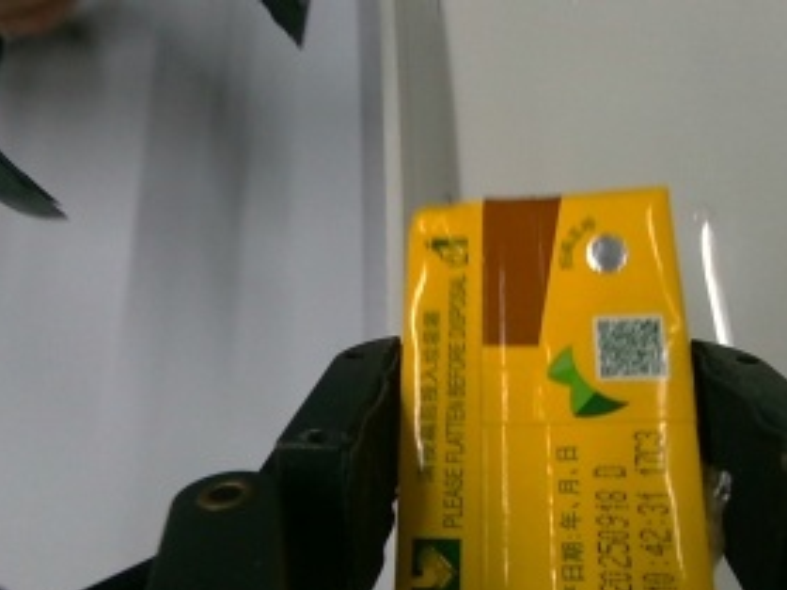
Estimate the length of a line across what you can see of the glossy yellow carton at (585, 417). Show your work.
Physical span ≈ 3.6 cm
Opposite edges: (404, 417), (695, 417)
Apparent span = 695 - 404 = 291 px
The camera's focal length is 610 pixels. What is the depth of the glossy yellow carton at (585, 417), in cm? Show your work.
Depth = focal length · physical span / apparent span = 610 · 3.6 / 291 = 7.5 cm
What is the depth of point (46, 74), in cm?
24.9
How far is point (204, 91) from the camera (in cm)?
24.3
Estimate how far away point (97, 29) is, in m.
0.256
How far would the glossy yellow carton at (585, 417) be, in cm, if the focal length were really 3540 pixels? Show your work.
Depth = focal length · physical span / apparent span = 3540 · 3.6 / 291 = 43.8 cm
